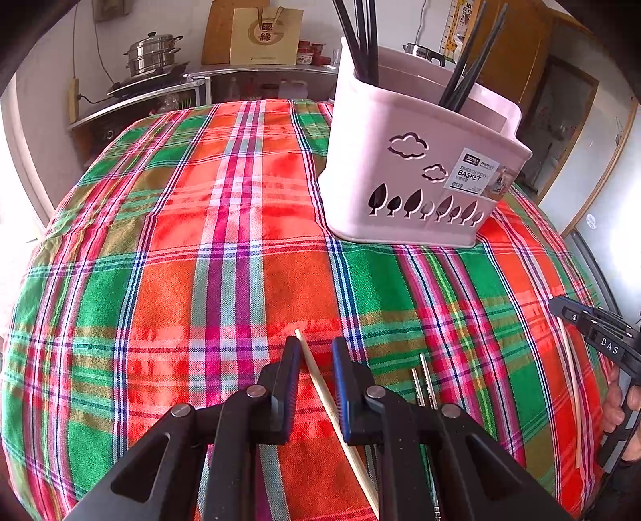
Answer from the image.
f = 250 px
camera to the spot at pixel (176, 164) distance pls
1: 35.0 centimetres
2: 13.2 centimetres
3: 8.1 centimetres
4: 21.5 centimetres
4
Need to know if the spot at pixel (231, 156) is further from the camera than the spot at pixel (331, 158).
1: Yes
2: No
1
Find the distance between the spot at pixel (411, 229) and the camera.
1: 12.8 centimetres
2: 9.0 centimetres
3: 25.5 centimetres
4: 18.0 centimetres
4
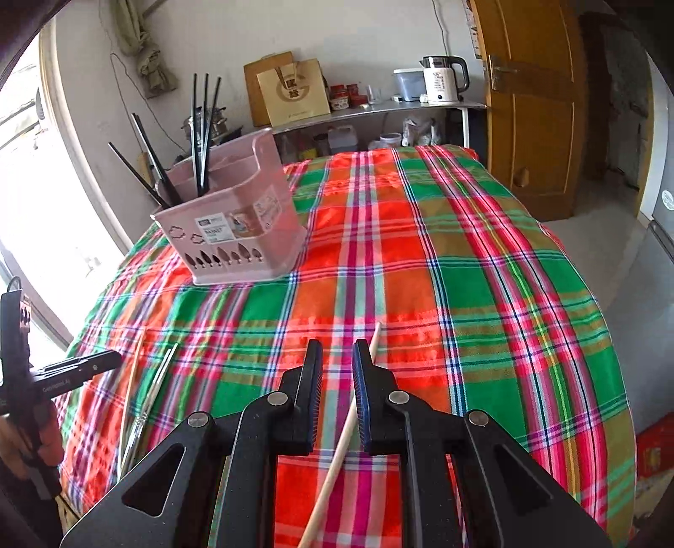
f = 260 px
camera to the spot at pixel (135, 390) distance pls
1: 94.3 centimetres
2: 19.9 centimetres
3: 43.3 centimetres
2
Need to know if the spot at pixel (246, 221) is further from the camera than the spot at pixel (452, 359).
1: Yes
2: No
1
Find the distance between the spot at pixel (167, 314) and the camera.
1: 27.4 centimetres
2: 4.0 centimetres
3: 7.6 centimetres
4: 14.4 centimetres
1
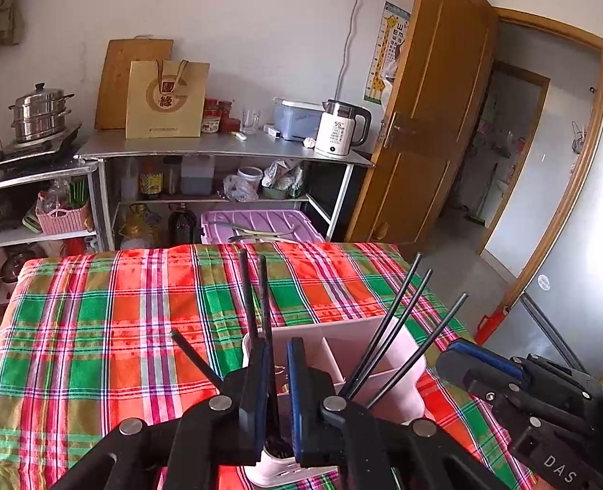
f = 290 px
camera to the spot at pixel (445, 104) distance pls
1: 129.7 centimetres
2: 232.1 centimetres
1
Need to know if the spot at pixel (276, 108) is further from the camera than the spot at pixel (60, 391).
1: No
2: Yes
2
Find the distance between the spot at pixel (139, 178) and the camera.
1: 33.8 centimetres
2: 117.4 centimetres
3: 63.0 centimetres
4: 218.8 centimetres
2
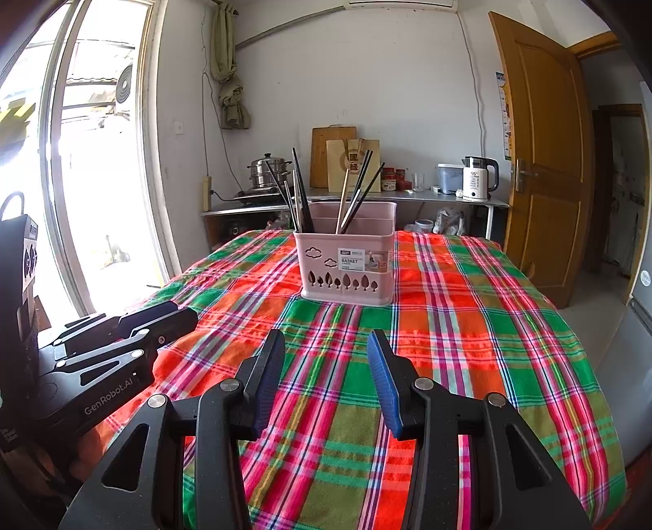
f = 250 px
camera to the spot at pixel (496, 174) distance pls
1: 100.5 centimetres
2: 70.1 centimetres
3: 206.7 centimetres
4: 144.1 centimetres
1
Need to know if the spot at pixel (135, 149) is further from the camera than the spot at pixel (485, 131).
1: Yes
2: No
2
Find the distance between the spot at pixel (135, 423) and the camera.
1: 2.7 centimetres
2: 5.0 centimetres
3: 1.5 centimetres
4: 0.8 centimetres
2
